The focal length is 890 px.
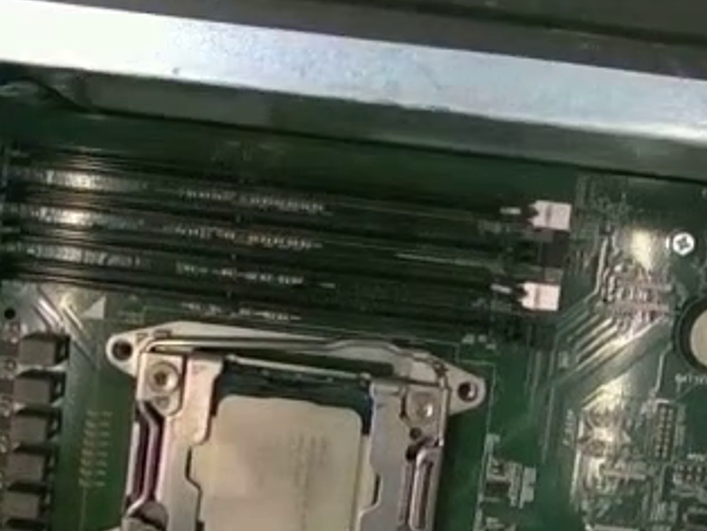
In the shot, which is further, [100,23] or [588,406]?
[588,406]

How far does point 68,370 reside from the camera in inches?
9.59

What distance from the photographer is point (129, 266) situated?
9.51 inches

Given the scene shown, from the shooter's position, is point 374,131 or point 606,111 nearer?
point 606,111

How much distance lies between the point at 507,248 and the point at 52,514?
145 mm

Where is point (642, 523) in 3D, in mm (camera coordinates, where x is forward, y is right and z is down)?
(253, 80, 72)

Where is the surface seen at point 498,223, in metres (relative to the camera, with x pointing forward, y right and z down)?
(0.243, 0.039, -0.011)

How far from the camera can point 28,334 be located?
0.783ft

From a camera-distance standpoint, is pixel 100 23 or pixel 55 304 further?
pixel 55 304

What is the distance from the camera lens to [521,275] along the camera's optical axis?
0.773ft

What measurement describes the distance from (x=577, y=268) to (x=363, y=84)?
0.551 feet

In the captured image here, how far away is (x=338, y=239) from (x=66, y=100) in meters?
0.083

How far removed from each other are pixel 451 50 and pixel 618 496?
192 mm

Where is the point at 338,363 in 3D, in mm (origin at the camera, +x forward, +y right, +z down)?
(244, -4, 27)

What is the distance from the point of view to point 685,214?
0.249 m

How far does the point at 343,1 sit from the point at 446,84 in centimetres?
1.4

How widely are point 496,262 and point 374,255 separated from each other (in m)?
0.033

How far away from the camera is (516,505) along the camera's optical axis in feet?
0.825

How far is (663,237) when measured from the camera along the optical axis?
0.816ft

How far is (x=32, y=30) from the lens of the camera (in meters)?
0.091

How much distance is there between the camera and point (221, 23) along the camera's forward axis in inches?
3.60
